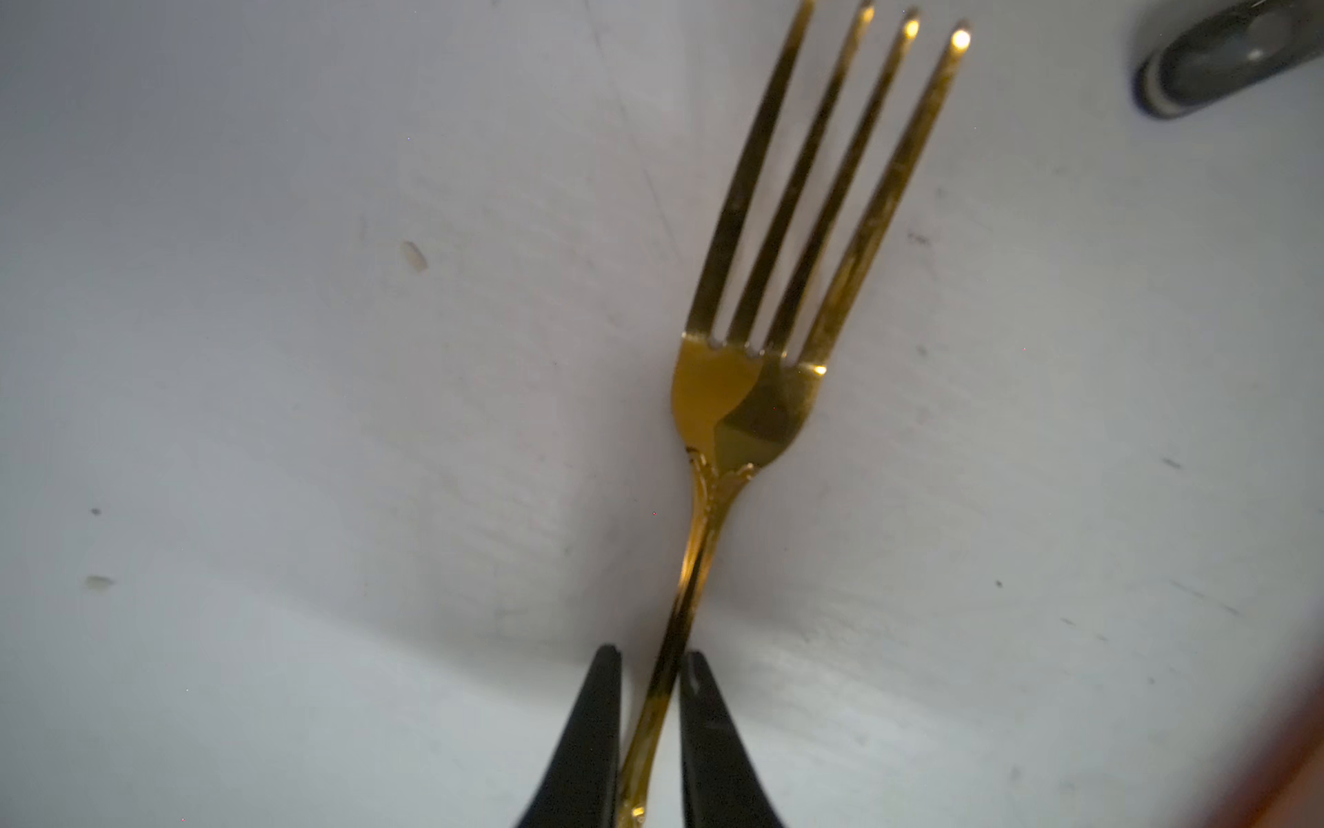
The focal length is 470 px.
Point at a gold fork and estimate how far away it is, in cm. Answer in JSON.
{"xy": [742, 401], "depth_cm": 8.4}
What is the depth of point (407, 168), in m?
0.085
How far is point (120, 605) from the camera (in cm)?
10.3
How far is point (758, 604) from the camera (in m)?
0.096
